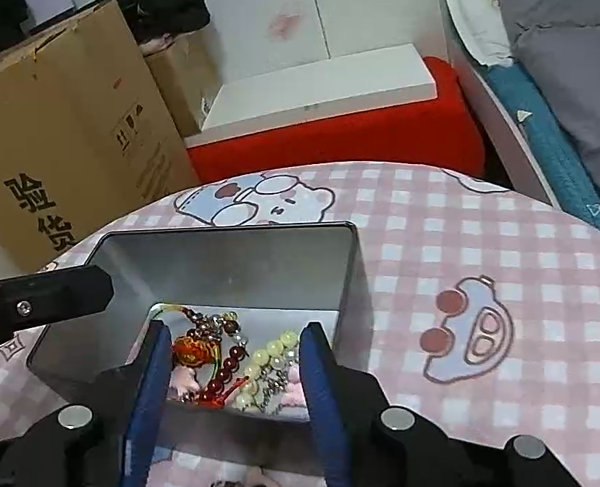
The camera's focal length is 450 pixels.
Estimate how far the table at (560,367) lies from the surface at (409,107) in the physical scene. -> 96.3cm
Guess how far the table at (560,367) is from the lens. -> 18.6cm
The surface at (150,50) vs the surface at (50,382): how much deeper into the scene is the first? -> 80.8cm
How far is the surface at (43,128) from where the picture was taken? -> 70.2cm
